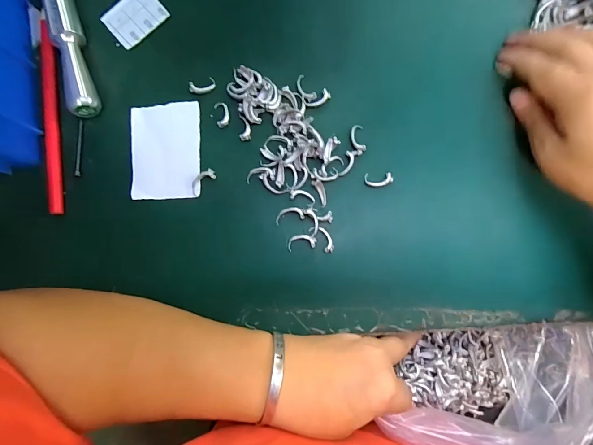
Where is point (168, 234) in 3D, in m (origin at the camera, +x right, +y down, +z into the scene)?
(-0.099, 0.009, 0.262)

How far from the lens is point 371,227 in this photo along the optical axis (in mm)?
259

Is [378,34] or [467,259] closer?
[467,259]

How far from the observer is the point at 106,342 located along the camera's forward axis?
0.195 metres

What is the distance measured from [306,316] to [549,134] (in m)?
0.210

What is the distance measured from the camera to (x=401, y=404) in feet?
0.757

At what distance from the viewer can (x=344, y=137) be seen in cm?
26.5

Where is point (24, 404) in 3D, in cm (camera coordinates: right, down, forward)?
(-13.3, 8.9, 16.6)

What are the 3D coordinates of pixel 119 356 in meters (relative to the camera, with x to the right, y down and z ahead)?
(-0.102, 0.077, 0.195)

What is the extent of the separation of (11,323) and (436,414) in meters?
0.283

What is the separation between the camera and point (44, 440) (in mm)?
163

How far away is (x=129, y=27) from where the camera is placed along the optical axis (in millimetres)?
276

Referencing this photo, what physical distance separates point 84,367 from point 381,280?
0.197m

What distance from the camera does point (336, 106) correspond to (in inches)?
10.57

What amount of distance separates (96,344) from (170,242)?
9.0 cm

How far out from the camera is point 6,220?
0.280m

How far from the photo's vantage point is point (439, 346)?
31.4cm

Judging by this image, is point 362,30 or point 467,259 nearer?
point 467,259

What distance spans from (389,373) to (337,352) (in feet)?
0.122

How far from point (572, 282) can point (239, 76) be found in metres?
0.298
